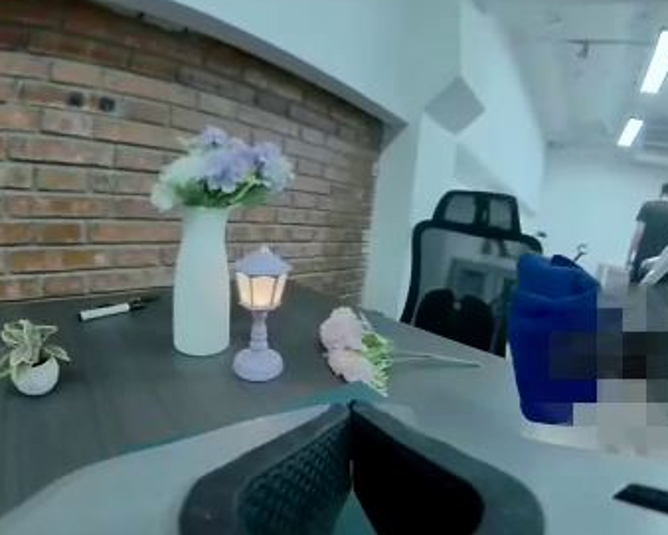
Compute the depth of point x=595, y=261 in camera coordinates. approx. 3583 millimeters
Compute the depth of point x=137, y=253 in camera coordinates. approx. 661 millimeters
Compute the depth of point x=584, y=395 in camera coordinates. approx. 229 millimeters
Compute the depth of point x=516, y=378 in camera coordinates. approx. 282 millimeters
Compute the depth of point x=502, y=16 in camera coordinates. approx. 1947 millimeters
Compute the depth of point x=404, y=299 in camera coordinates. approx. 1292 millimeters
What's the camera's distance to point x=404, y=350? approx. 542 millimeters
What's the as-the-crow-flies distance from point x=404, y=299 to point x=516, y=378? approx. 1017 millimeters
